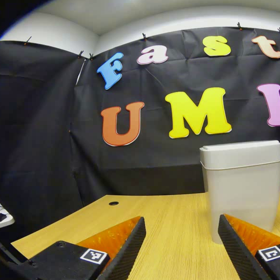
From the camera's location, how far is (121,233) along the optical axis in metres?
0.105

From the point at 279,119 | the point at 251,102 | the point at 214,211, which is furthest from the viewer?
the point at 251,102

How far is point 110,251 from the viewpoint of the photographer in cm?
7.8

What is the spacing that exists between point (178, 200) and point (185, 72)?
0.835 meters

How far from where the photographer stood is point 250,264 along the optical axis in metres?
0.039

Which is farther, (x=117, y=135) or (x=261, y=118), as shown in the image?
(x=117, y=135)

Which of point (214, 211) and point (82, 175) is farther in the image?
point (82, 175)

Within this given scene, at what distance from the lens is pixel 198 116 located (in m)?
0.769

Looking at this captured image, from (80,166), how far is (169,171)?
0.588 metres

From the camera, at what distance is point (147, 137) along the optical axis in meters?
0.850

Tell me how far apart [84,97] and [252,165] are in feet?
3.650

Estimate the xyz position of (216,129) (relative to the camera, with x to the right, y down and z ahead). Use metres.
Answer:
(0.390, -0.067, 0.718)

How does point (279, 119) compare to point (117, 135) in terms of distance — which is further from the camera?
point (117, 135)

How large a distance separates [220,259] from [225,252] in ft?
0.098

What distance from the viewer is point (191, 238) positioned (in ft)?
1.038

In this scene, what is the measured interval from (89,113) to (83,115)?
0.052 m

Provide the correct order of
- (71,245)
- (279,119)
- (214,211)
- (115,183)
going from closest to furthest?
(71,245), (214,211), (279,119), (115,183)

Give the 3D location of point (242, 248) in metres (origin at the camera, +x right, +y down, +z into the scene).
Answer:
(0.059, 0.079, 0.056)

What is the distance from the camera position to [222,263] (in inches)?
7.13

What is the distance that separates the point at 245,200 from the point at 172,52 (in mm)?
1089

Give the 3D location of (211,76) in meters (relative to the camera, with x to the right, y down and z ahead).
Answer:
(0.392, -0.447, 0.776)

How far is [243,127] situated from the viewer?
2.141ft

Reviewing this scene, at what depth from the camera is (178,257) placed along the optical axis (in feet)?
0.802
